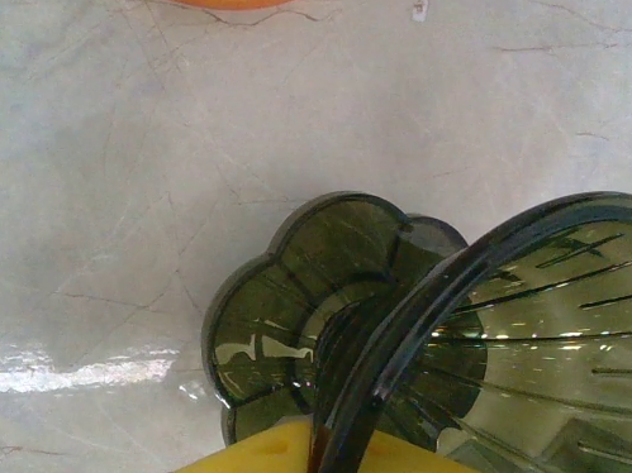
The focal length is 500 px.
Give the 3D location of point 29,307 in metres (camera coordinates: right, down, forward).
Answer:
(-0.078, 0.020, 0.135)

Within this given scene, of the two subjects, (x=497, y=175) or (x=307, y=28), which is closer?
(x=307, y=28)

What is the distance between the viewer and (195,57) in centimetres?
14.2

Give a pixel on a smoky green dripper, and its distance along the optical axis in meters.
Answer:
(555,363), 0.132 meters

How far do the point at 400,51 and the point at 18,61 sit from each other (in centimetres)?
11.0

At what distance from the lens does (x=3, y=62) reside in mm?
125

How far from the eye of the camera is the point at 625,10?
19.7 cm

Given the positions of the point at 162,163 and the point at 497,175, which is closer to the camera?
the point at 162,163

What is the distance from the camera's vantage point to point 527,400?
137mm

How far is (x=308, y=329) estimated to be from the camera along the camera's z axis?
0.14m

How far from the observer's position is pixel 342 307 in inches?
5.57

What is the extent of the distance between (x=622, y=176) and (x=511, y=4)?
0.293ft

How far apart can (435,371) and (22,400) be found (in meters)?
0.12

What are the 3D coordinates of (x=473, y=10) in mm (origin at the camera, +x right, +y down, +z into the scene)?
(53, -77, 172)

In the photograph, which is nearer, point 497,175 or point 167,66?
point 167,66

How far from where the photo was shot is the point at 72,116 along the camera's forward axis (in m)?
0.13

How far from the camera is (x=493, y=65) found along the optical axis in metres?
0.18
